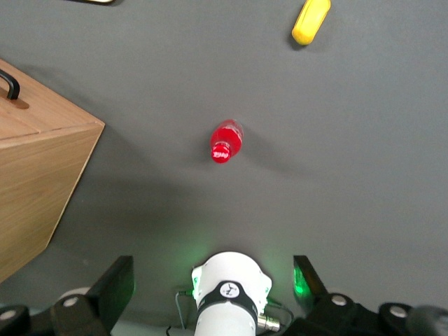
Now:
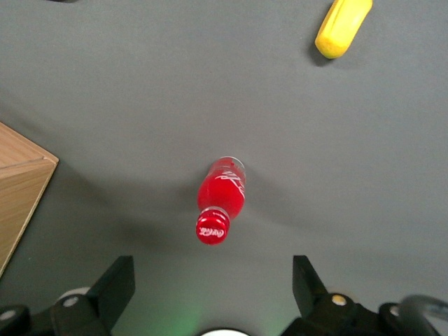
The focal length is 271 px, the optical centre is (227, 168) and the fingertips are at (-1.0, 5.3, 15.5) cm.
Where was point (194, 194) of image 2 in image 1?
[206, 147]
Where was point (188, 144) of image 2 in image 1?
[201, 110]
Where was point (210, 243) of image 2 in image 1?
[219, 163]
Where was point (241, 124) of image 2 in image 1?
[239, 95]
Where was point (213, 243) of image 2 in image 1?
[221, 163]
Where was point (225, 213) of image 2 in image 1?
[229, 145]
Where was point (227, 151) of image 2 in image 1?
[230, 115]
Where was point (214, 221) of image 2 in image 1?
[222, 148]
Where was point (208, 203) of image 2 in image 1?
[217, 142]
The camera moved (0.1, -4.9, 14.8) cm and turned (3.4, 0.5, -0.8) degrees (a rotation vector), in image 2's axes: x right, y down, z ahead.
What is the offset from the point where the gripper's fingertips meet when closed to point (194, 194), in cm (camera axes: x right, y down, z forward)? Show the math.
Match in image 1: (206, 147)
Lens distortion: small
Without the rotation = (206, 147) rotated by (-3.4, -0.5, 0.8) degrees = (204, 163)
Shift in y = 163 - 194 = -31 px
Pixels from centre = 163 - 168 = -5 px
Depth = (focal length · move down - pixels from centre · move ahead) / shift = (271 · (-4.9) - (-5) · 14.8) / (-31) = (-1327.9 - (-74)) / (-31) = -1253.9 / (-31) = 40.4 cm
Right of the camera = (x - centre x) · depth / focal length = (194 - 227) · 40.4 / 271 = -4.9 cm
Down from the camera = (y - centre y) · depth / focal length = (194 - 168) · 40.4 / 271 = 3.9 cm
From the fingertips = (right, down, depth) - fingertips = (-4.9, 3.9, 40.4) - (-1.0, 5.3, 15.5) = (-3.9, -1.4, 24.9) cm
Is that point where the fingertips would close? no
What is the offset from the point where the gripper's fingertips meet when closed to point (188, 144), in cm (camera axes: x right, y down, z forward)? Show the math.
Match in image 1: (201, 110)
Lens distortion: small
Without the rotation = (201, 110) rotated by (-3.4, -0.5, 0.8) degrees = (200, 126)
Shift in y = 126 - 144 = -18 px
Pixels from centre = 126 - 168 = -42 px
Depth = (focal length · move down - pixels from centre · move ahead) / shift = (271 · (-4.9) - (-42) · 14.8) / (-18) = (-1327.9 - (-621.6)) / (-18) = -706.3 / (-18) = 39.2 cm
Right of the camera = (x - centre x) · depth / focal length = (188 - 227) · 39.2 / 271 = -5.6 cm
Down from the camera = (y - centre y) · depth / focal length = (144 - 168) · 39.2 / 271 = -3.5 cm
From the fingertips = (right, down, depth) - fingertips = (-5.6, -3.5, 39.2) - (-1.0, 5.3, 15.5) = (-4.6, -8.8, 23.7) cm
Is that point where the fingertips would close? no
